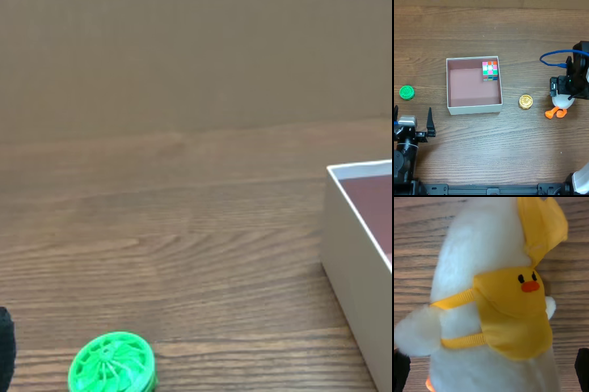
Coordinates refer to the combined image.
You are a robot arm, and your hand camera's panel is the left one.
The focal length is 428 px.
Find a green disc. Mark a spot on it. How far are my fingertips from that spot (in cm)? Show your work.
Where the fingertips would meet: at (220, 329), depth ≈ 9.5 cm
Green disc: at (114, 374), depth ≈ 24.6 cm
Forward = object depth − fingertip depth = 24.6 − 9.5 = 15.1 cm
Right of the fingertips ≈ -6.3 cm
Down from the fingertips ≈ 8.0 cm
Straight-line distance = √(forward² + right² + down²) = √(15.1² + (-6.3)² + 8.0²) = 18.2 cm
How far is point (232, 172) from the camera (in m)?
0.496
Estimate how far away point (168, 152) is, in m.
0.550
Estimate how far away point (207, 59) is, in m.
0.556
